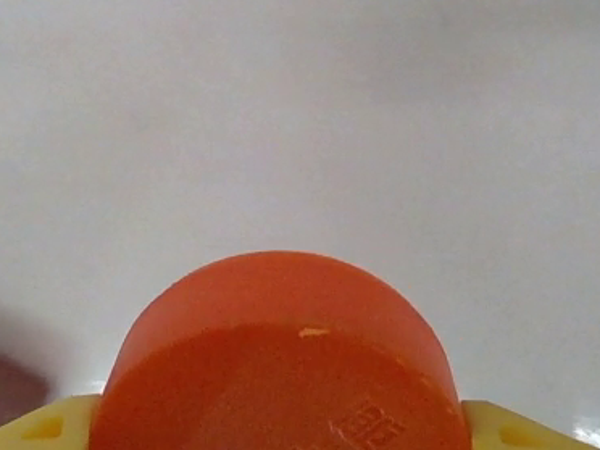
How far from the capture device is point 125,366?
0.249 feet

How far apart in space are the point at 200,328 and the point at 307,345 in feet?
0.041

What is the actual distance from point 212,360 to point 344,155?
10.4cm

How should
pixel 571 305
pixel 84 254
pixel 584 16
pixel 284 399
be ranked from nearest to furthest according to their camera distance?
pixel 284 399 → pixel 584 16 → pixel 571 305 → pixel 84 254

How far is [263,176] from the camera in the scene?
0.175 m

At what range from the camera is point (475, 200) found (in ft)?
0.546

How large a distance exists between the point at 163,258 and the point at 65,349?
0.049m

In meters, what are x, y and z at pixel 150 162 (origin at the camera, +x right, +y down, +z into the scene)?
(-0.043, -0.018, 0.179)

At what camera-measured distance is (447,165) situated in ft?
0.541

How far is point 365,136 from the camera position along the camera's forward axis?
167 mm

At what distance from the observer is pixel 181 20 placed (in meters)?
0.166

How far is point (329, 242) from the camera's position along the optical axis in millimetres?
177

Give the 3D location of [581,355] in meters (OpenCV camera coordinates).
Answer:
(0.075, 0.035, 0.173)

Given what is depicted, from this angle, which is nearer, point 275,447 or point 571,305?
point 275,447

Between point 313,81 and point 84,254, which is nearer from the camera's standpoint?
point 313,81

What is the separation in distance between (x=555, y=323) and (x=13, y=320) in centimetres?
16.4

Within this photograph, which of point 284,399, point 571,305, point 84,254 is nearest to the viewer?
point 284,399

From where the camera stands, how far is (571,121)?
15.7 centimetres

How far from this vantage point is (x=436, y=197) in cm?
16.8

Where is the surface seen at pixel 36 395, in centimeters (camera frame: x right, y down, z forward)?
(-8.4, 5.5, 20.0)

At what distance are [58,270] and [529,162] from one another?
0.140 meters

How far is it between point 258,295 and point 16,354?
6.29 inches

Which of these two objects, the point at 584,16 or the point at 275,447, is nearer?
the point at 275,447
